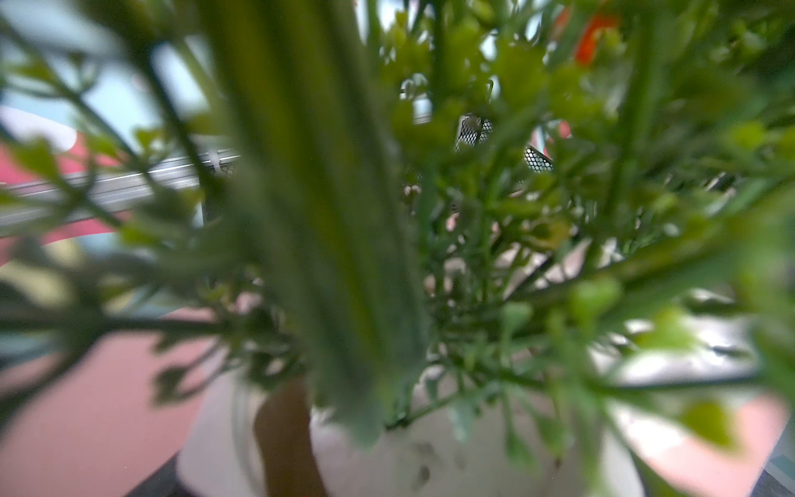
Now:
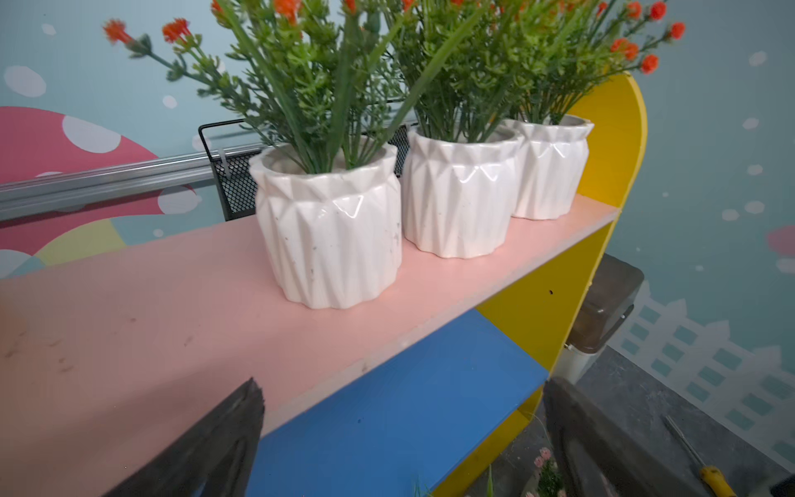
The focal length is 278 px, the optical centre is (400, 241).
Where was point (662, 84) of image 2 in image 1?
out of view
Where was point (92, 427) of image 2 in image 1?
out of view
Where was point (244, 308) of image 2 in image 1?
out of view
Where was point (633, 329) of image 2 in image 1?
hidden
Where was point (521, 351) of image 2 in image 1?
hidden
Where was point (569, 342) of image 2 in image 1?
hidden
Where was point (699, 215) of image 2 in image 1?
out of view
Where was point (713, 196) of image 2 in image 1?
out of view
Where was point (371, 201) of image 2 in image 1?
out of view
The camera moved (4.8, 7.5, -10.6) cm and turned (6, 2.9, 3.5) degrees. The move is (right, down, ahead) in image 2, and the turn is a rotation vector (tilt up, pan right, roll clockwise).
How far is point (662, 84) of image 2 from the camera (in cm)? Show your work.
Same point in image 1: out of view, so can't triangulate
Depth ≈ 47.0 cm
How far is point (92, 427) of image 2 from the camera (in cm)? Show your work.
Same point in image 1: out of view, so can't triangulate
Depth ≈ 12.0 cm
